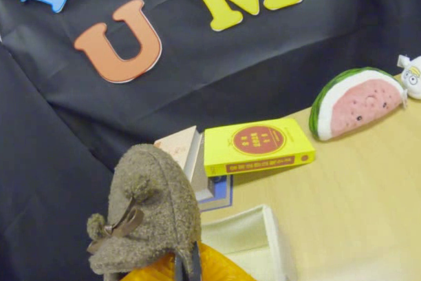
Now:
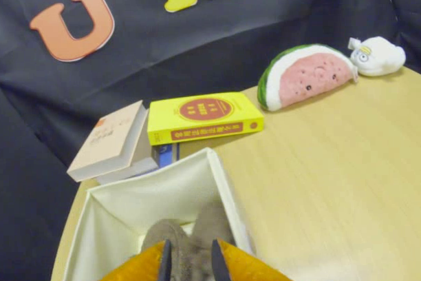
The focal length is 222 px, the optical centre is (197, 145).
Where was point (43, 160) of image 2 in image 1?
[100, 177]
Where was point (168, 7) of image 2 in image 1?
[214, 25]
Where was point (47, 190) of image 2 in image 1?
[103, 202]
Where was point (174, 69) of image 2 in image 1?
[226, 90]
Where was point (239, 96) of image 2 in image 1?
[291, 124]
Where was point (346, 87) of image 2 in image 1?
[395, 113]
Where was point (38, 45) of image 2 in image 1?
[86, 65]
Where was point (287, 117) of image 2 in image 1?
[336, 147]
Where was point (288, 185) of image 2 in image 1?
[330, 223]
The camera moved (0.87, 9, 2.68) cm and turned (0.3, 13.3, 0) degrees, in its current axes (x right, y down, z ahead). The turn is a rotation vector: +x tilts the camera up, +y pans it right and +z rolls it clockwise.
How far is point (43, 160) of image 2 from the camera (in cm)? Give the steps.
Same point in image 1: (100, 177)
Lens distortion: too large to triangulate
Depth by eye ≈ 81.6 cm
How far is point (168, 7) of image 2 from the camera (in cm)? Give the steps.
Same point in image 1: (214, 25)
Lens distortion: too large to triangulate
Depth by eye ≈ 61.5 cm
